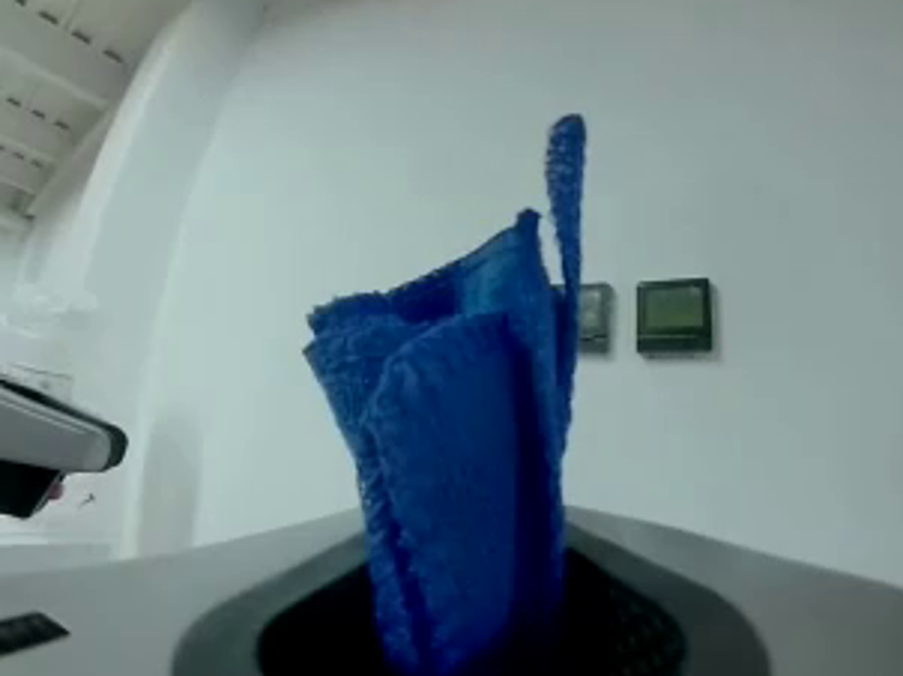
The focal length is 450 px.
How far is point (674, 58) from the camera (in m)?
0.601
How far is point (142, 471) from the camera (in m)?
1.029
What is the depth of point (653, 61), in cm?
61.7
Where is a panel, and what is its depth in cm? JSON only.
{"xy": [677, 312], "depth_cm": 49.4}
